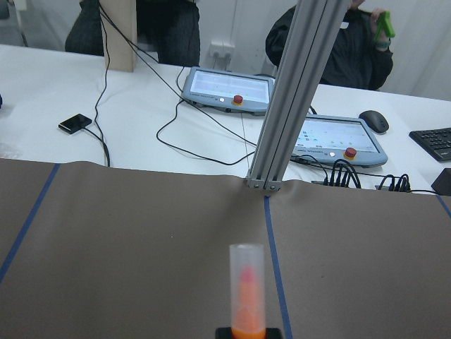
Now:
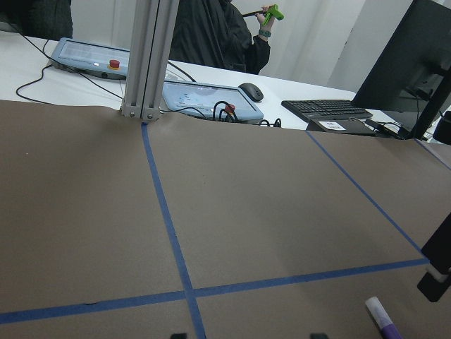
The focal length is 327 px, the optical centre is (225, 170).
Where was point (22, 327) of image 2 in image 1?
out of view
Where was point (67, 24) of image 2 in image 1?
[196, 48]
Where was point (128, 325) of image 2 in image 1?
out of view
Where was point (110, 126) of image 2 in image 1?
[237, 200]
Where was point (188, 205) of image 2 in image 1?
[306, 307]
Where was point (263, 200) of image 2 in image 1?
[382, 304]
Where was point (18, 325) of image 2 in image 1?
out of view
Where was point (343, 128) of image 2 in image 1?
out of view
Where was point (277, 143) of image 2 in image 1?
[403, 219]
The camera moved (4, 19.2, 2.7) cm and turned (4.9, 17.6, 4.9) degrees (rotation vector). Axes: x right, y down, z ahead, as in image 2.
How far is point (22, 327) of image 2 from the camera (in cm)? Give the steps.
Same point in image 1: out of view, so can't triangulate
Depth ≈ 27.5 cm
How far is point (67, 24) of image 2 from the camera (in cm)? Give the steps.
Same point in image 1: (196, 48)
Lens distortion: small
With the camera's turn undone = (196, 48) rotated by (-4.9, -17.6, -4.9) degrees = (81, 78)
Parallax in y = 78 − 24 = 54 px
Pixels from centre = 78 − 170 = -92 px
Depth = (focal length × move down − pixels from centre × move ahead) ÷ parallax = (327 × 19.2 − (-92) × 2.7) ÷ 54 = (6278.4 − (-248.4)) ÷ 54 = 6526.8 ÷ 54 = 120.9 cm
